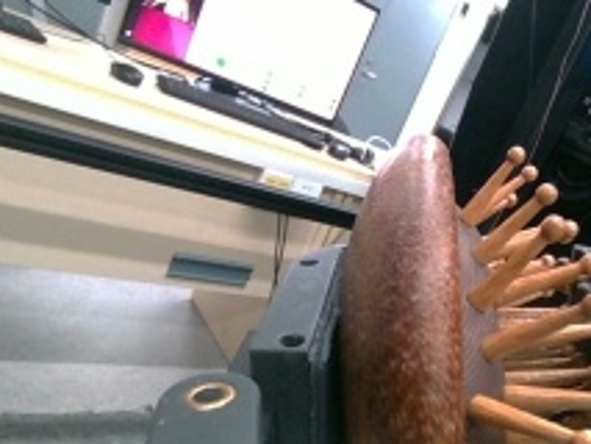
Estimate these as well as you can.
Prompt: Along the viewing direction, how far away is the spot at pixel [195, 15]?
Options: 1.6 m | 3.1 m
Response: 1.6 m

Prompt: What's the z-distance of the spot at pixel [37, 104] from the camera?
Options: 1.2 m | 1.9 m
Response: 1.2 m

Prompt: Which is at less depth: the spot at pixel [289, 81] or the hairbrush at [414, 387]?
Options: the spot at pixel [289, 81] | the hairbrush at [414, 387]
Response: the hairbrush at [414, 387]

